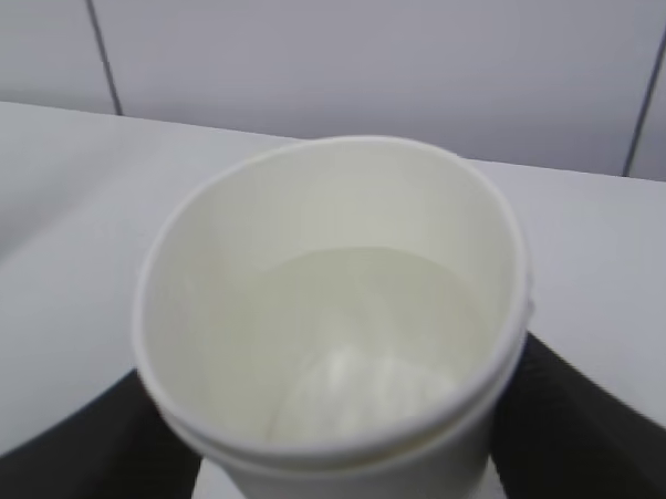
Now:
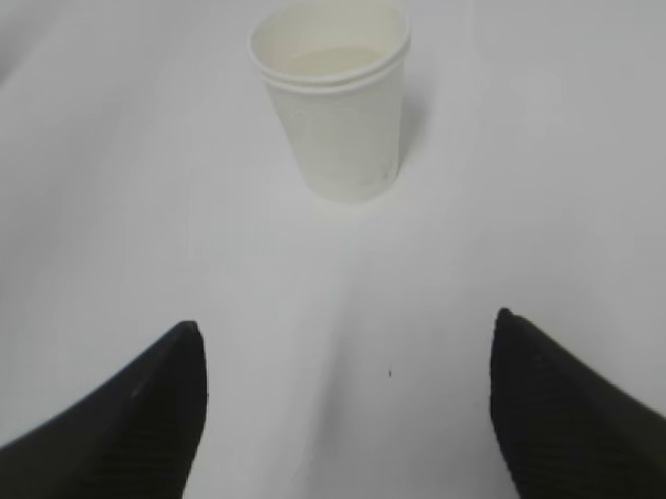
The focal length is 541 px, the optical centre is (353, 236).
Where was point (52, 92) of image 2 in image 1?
[54, 268]
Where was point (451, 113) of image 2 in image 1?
hidden
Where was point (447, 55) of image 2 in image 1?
[617, 309]
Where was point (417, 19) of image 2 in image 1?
[560, 240]
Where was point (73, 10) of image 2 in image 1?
[120, 159]
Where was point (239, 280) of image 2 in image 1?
out of view
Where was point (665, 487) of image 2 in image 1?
on the gripper
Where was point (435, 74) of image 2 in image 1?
[603, 339]
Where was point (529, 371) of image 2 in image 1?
on the gripper
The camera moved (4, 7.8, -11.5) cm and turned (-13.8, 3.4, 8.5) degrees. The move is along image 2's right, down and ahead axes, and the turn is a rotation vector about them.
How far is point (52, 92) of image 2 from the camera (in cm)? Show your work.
Same point in image 1: (54, 268)
Lens distortion: small
With the camera's turn undone = (54, 268) rotated by (13.8, -3.4, -8.5) degrees = (8, 184)
Shift in y = 184 - 92 = 92 px
Pixels from centre = 184 - 236 = -52 px
Depth = (focal length * move down - pixels from centre * move ahead) / shift = (541 * 7.8 - (-52) * (-11.5)) / 92 = (4219.8 - 598) / 92 = 3621.8 / 92 = 39.4 cm
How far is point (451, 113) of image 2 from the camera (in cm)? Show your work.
Same point in image 1: hidden, so can't triangulate
Depth by eye ≈ 33.0 cm
